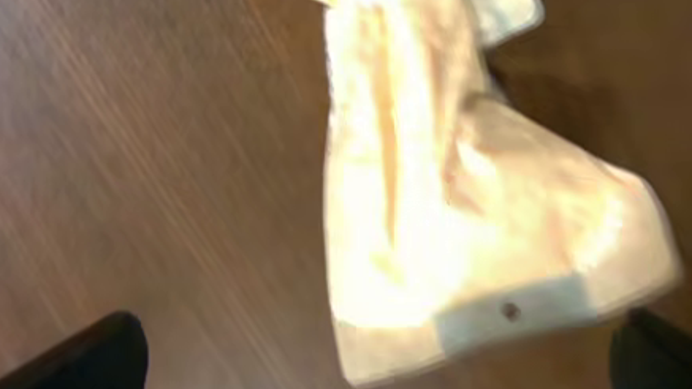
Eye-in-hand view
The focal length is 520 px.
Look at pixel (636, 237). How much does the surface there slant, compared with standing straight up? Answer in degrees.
64
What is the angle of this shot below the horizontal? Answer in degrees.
80
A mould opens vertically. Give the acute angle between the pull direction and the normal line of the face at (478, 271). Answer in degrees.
12
